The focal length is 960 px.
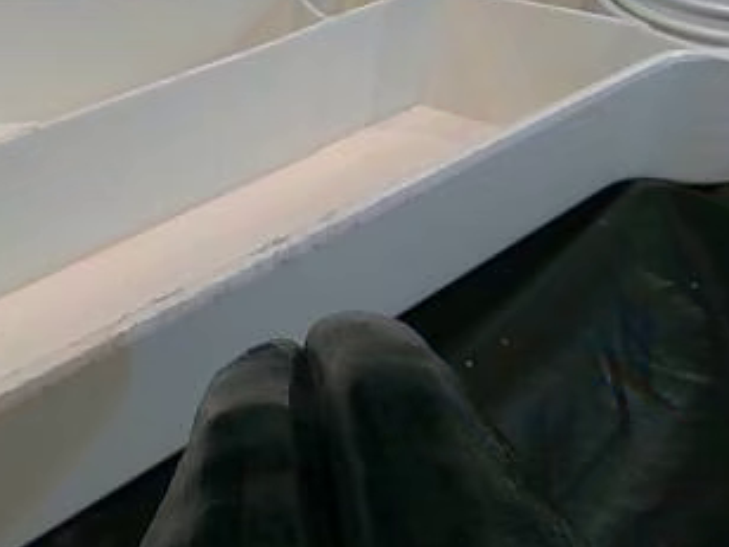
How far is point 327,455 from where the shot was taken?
0.237 feet

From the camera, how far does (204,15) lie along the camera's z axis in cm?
22.6

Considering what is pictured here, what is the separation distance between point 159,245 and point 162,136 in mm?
23

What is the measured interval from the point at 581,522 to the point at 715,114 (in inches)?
4.12

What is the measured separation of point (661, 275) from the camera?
0.674 feet

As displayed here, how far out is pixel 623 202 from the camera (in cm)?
21.7

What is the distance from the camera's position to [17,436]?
12.0 centimetres

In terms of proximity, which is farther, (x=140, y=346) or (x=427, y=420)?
(x=140, y=346)

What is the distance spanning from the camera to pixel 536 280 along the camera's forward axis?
0.641 feet

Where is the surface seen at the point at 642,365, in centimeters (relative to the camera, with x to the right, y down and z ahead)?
(5.1, 1.7, 18.6)

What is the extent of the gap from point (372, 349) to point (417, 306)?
0.346 feet

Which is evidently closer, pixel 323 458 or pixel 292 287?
pixel 323 458

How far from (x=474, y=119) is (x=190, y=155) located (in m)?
0.082

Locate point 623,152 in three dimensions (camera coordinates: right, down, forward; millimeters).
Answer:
(55, -26, 214)

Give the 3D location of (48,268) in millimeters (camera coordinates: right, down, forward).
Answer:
(-60, -1, 175)

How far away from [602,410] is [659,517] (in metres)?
0.021

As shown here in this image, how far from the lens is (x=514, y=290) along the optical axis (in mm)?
194

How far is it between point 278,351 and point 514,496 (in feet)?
0.104

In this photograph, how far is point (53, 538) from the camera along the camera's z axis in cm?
13.8

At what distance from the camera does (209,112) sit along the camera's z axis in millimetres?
184

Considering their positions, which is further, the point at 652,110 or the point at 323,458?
the point at 652,110

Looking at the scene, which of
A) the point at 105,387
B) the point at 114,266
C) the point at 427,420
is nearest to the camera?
the point at 427,420

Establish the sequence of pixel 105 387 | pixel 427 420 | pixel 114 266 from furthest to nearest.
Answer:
pixel 114 266
pixel 105 387
pixel 427 420
